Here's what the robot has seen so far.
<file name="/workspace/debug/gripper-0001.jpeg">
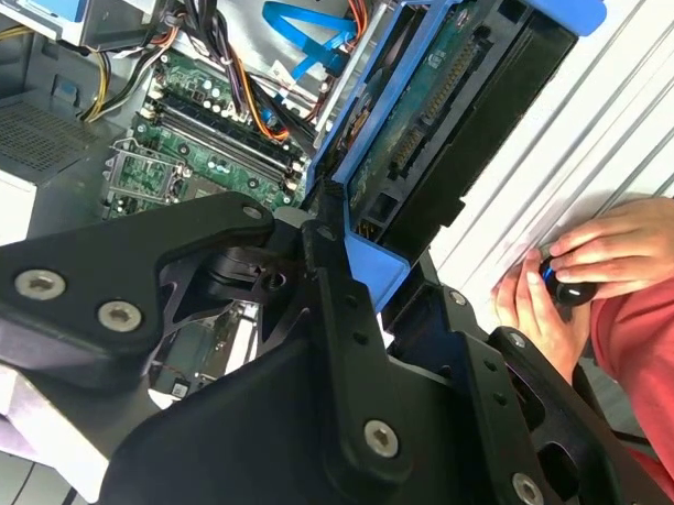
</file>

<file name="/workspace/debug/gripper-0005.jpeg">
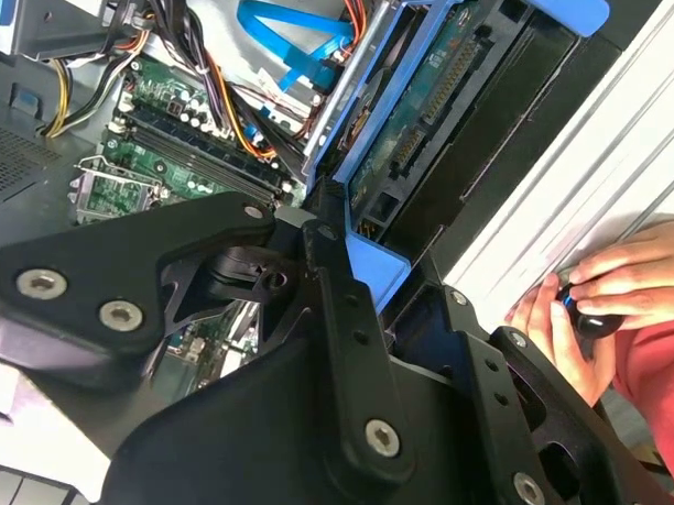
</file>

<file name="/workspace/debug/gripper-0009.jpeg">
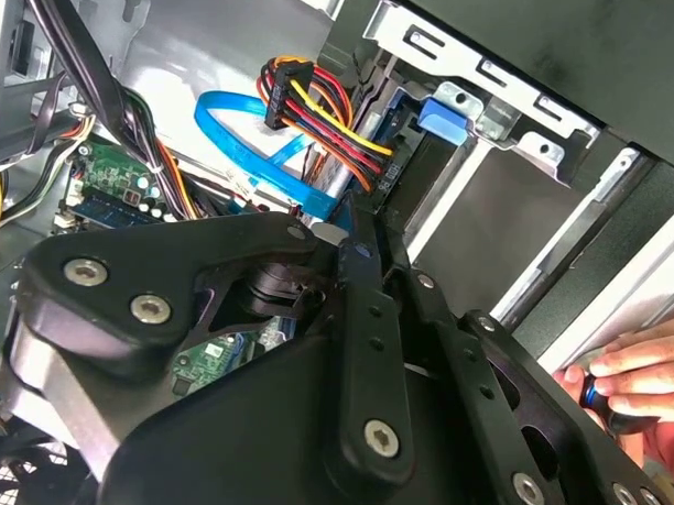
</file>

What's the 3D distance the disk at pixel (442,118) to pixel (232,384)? 4.4 inches
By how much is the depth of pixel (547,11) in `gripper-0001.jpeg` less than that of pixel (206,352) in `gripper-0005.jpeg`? 14.6 inches
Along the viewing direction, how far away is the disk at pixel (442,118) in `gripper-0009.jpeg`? 5.7 inches
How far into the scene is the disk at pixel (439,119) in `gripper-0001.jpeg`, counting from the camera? 4.3 inches
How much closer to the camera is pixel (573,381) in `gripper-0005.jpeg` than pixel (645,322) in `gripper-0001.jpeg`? 8.2 inches
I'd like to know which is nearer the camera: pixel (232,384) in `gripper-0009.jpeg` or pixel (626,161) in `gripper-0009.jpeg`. pixel (232,384) in `gripper-0009.jpeg`
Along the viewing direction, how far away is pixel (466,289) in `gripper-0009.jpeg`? 9.6 inches
